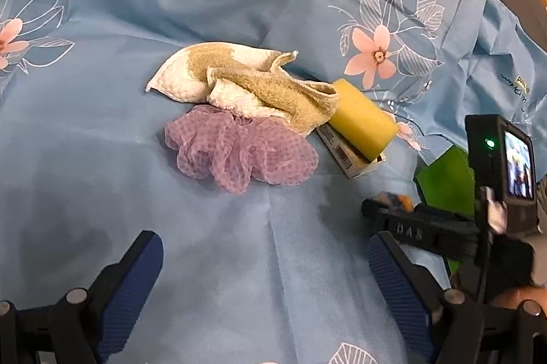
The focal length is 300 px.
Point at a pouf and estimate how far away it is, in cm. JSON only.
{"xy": [239, 149], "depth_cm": 20.2}
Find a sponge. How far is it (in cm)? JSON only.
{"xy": [361, 120], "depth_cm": 29.5}
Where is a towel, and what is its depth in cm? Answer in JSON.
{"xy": [249, 86], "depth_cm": 26.0}
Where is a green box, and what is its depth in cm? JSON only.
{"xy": [444, 173], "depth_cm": 32.4}
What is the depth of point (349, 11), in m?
0.334
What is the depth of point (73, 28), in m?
0.278
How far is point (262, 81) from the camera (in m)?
0.259
